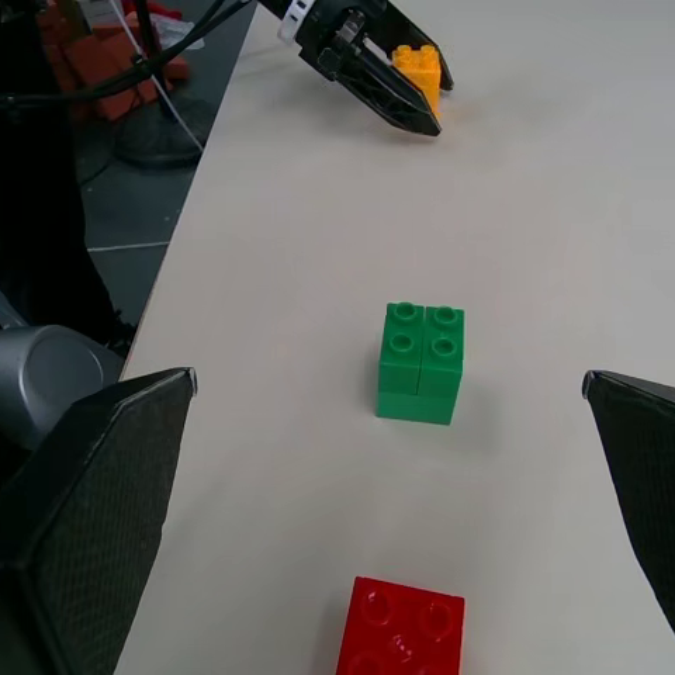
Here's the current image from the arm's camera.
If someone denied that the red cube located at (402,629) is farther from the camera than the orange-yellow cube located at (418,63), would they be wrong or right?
right

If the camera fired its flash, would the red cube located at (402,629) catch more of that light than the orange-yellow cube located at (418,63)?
yes

